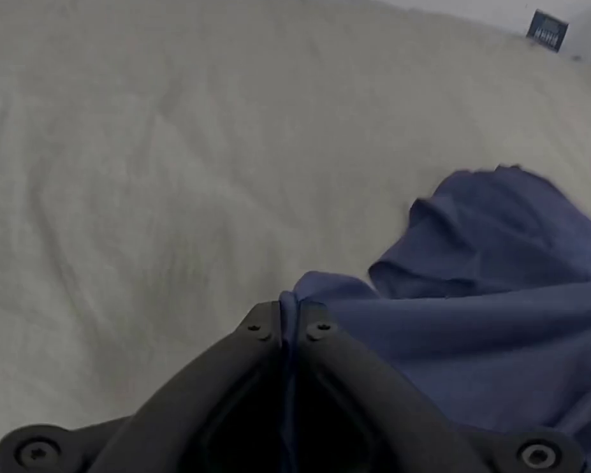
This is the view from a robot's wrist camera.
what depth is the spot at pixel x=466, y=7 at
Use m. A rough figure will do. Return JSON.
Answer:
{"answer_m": 0.86}
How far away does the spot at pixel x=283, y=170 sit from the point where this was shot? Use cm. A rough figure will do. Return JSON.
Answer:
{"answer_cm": 30}
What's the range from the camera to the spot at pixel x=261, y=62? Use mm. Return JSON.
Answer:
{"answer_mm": 413}
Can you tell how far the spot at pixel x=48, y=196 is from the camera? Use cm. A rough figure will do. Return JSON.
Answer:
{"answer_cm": 23}
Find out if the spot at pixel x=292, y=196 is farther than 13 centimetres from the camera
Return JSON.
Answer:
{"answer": true}
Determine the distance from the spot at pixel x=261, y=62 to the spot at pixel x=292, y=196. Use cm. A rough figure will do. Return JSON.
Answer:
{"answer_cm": 23}
